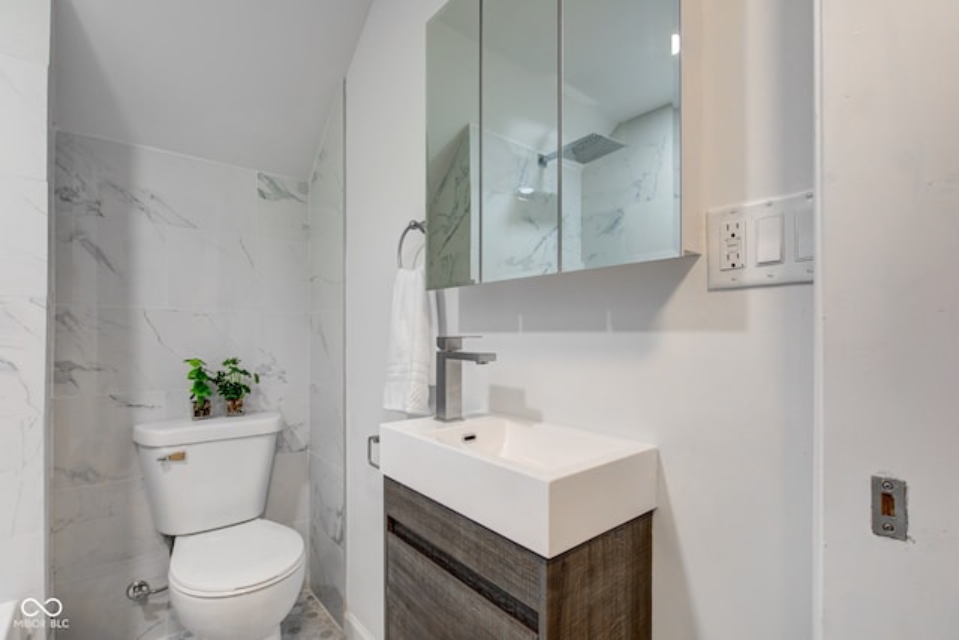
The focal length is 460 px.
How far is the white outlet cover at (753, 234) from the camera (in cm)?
72.9
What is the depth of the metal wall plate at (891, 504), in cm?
51.0
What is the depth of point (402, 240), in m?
1.451
